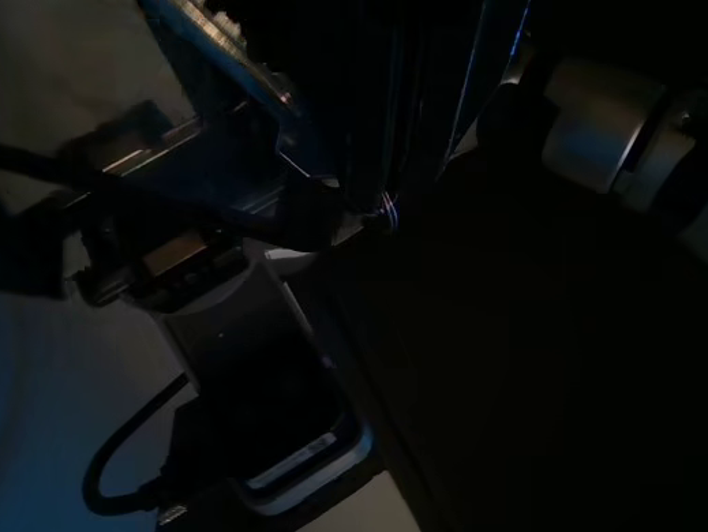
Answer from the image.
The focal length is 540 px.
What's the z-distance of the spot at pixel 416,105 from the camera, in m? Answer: Around 0.077 meters.
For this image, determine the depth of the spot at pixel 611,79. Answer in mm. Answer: Around 297 millimeters.
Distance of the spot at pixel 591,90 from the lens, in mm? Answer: Around 299 millimeters.
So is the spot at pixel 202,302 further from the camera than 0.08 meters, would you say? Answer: Yes.
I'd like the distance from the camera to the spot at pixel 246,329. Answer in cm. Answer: Around 18.5 centimeters.
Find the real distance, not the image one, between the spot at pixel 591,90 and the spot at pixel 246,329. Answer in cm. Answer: Around 23.3 centimeters.
